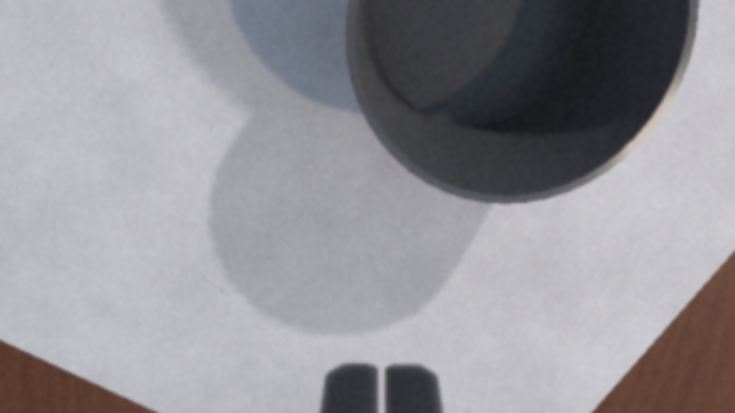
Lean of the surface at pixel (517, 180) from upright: 7°
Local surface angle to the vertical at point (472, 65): 90°
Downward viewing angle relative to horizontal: 71°
